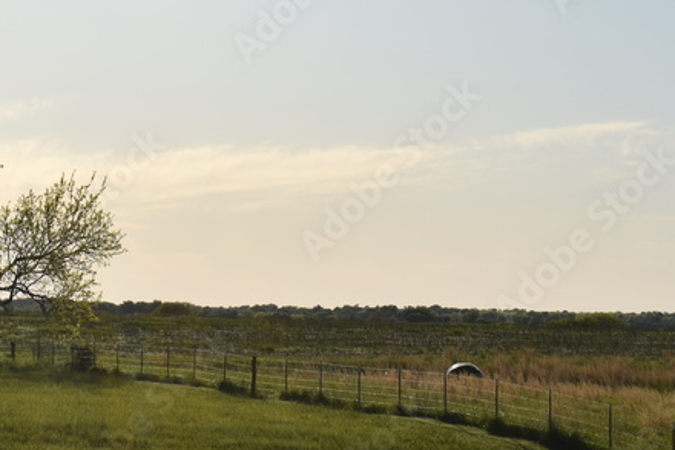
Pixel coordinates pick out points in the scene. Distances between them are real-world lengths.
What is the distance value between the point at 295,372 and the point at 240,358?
11.1 metres

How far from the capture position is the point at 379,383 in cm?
4304

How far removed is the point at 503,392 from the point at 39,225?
2525 cm

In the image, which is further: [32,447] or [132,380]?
[132,380]

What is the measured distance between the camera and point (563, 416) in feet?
112

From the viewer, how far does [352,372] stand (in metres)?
53.5

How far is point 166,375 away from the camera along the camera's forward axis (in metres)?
45.3

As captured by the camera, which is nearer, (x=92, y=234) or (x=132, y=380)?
(x=132, y=380)

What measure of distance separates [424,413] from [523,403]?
331 centimetres

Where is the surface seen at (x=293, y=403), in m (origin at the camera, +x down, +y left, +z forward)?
(6.51, 1.63, 38.80)

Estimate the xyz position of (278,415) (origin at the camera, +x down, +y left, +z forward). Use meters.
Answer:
(6.05, 1.90, 33.70)

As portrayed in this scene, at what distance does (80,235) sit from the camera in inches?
2066

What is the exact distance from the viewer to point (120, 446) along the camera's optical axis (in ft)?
82.7

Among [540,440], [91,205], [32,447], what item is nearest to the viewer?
[32,447]

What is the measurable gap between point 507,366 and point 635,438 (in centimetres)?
2956

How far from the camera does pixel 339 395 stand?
133 ft

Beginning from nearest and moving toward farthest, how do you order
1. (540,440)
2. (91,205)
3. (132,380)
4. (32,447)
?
1. (32,447)
2. (540,440)
3. (132,380)
4. (91,205)

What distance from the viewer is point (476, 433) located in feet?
108

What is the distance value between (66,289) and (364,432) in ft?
83.3

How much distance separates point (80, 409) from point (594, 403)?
18.2m

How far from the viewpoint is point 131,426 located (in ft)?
93.7

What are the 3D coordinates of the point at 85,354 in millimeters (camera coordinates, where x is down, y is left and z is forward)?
(5999, 11687, 48216)
